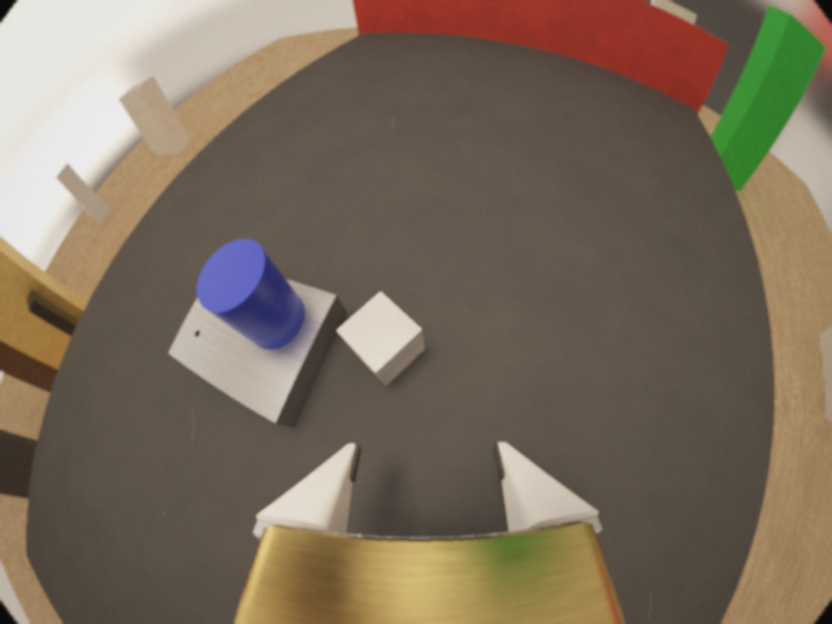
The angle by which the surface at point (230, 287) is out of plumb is 90 degrees.
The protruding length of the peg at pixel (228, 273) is 2.1 inches.
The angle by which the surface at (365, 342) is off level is 0 degrees.
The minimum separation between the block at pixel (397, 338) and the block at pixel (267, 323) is 0.5 inches.
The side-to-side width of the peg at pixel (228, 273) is 1.6 inches.
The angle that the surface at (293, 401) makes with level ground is 89 degrees.
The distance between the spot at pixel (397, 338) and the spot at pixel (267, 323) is 2.7 inches.
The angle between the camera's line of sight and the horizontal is 64 degrees.
